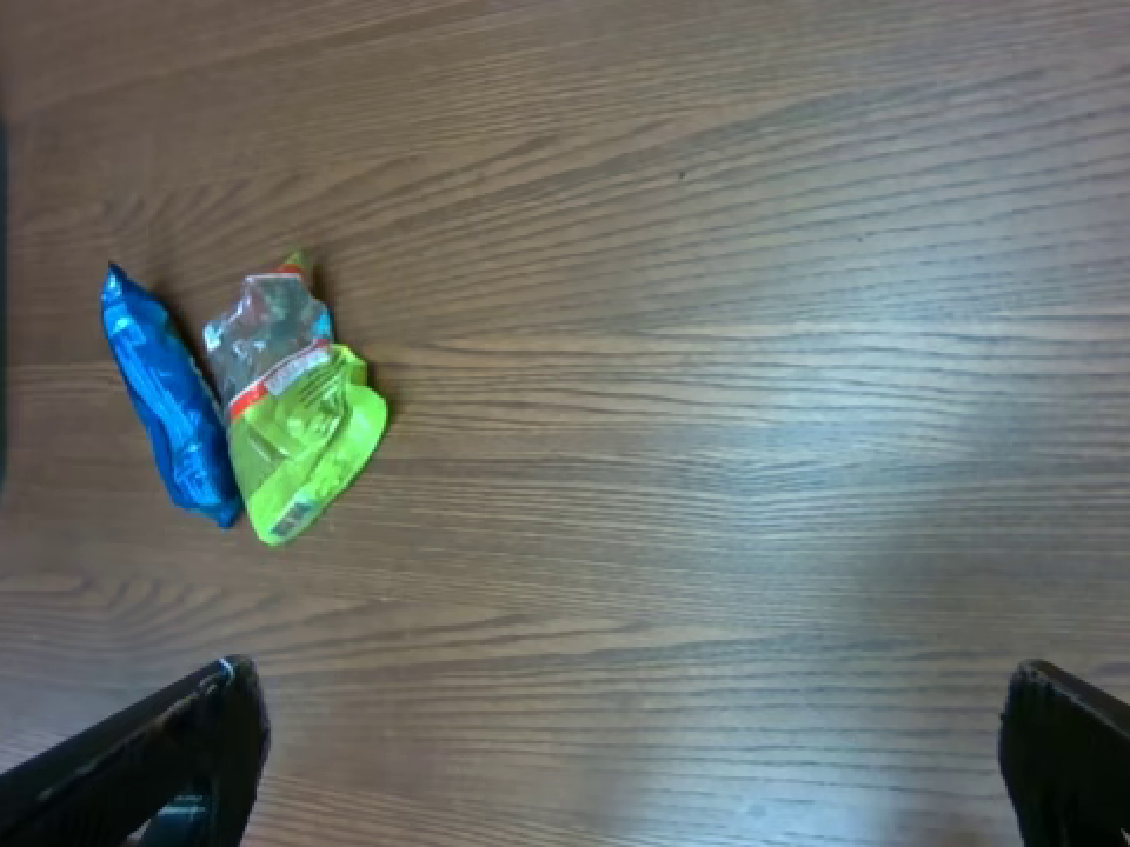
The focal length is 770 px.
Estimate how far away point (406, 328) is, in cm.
48.5
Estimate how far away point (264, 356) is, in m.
0.45
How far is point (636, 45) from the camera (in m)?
0.44
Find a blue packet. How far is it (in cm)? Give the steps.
Location: (173, 398)
Endpoints: (120, 268), (224, 528)
Size in pixels = √((224 - 120)² + (528 - 268)²) = 280 px
Actual size ≈ 19.1 cm
Depth = focal length × actual size / size in pixels = 770 × 19.1 / 280 = 52.5 cm
